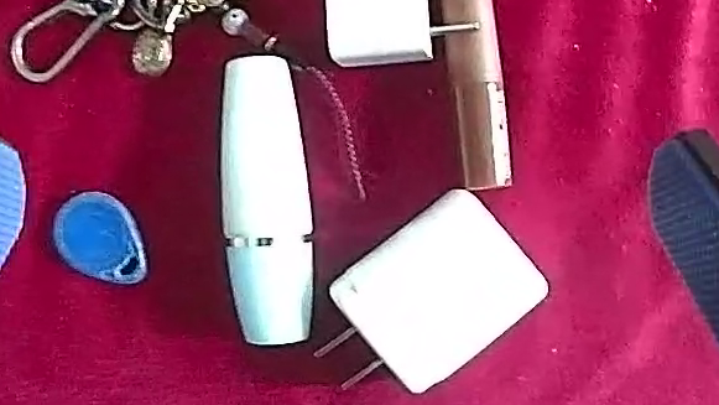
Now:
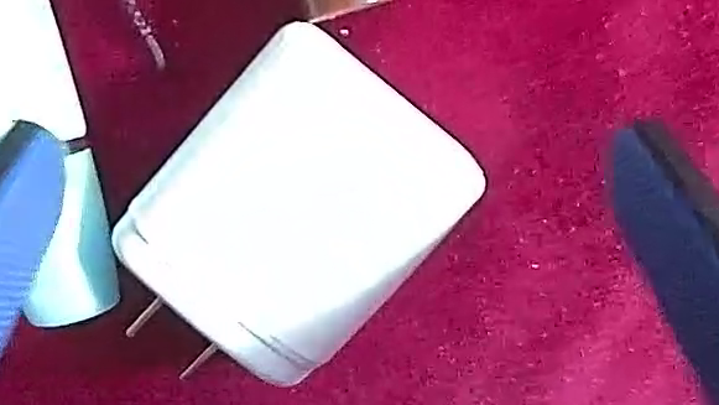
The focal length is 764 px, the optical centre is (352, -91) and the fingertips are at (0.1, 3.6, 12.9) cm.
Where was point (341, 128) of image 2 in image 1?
[478, 250]
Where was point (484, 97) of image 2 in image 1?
[552, 247]
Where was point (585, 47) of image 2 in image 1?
[607, 230]
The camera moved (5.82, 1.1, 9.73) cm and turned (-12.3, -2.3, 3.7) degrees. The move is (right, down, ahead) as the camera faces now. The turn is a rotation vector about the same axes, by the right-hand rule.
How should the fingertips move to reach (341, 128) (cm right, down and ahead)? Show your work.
In image 1: (478, 250)
Lens distortion: too large to triangulate
Depth by eye ~ 12.3 cm
Right of the camera = (x - centre x) * depth / focal length = (341 - 352) * 12.3 / 764 = -0.2 cm
Down from the camera = (y - centre y) * depth / focal length = (128 - (-91)) * 12.3 / 764 = 3.5 cm
Offset = (right, down, depth) - fingertips = (-0.2, 3.5, 12.3) - (0.1, 3.6, 12.9) = (-0.3, -0.1, -0.6) cm
Between the fingers? yes
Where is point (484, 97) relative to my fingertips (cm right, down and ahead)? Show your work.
In image 1: (552, 247)
Lens distortion: too large to triangulate
Depth by eye ~ 13.5 cm
Right of the camera = (x - centre x) * depth / focal length = (484 - 352) * 13.5 / 764 = 2.3 cm
Down from the camera = (y - centre y) * depth / focal length = (97 - (-91)) * 13.5 / 764 = 3.3 cm
Offset = (right, down, depth) - fingertips = (2.3, 3.3, 13.5) - (0.1, 3.6, 12.9) = (2.2, -0.3, 0.6) cm
Between the fingers? maybe
